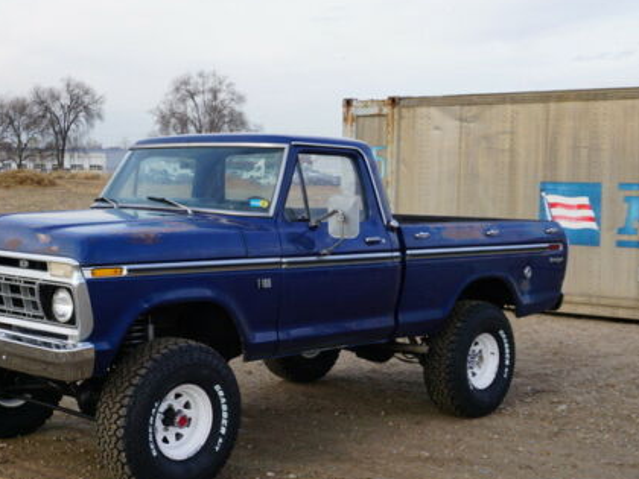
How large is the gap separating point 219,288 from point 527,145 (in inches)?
295

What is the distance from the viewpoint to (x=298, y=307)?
5597 mm

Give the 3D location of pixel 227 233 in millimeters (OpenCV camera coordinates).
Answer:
(-518, -34, 5188)

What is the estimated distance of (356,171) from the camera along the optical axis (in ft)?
20.9

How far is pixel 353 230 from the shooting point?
5516mm

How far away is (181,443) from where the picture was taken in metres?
4.98

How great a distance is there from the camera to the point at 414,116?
12.5 metres

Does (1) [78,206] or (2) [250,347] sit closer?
(2) [250,347]

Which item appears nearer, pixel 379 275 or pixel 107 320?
pixel 107 320

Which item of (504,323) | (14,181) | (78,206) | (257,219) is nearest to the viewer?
(257,219)

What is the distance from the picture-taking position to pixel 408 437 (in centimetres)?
631

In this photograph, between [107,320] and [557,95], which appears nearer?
[107,320]

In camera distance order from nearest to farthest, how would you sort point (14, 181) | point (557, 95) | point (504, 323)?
point (504, 323) < point (557, 95) < point (14, 181)

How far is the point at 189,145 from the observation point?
6.07 metres

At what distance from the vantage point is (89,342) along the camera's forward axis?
4499 mm

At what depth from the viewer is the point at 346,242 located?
232 inches

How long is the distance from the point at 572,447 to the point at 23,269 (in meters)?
3.71

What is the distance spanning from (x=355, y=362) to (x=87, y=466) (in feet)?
12.6

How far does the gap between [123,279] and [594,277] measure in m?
8.07

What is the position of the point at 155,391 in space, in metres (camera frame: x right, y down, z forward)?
(-0.84, 0.78, 4.72)

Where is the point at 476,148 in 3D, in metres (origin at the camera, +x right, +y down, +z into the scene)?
(2.04, -1.18, 12.07)

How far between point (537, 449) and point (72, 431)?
310cm

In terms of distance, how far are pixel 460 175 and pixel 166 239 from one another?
7886mm
